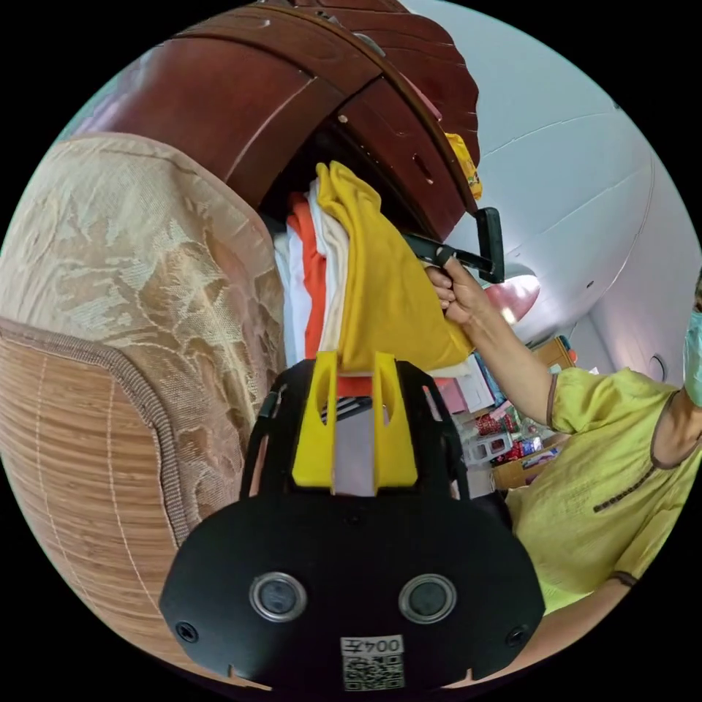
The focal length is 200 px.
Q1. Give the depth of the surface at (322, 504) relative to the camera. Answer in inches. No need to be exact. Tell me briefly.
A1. Looks like 2 in.

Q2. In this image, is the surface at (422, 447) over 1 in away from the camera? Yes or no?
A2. yes

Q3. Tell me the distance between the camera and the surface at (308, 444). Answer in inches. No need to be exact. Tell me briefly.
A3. Approximately 3 in.

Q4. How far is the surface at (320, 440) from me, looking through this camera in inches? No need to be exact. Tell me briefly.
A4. Close to 3 in.

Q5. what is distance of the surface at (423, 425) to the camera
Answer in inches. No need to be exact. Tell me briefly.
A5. 3 in, roughly.

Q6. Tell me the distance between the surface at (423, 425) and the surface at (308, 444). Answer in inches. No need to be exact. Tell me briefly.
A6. Looks like 2 in.

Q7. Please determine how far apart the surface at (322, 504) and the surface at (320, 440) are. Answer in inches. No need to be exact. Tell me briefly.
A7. About 1 in, straight-line.

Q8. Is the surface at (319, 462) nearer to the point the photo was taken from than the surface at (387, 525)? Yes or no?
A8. no

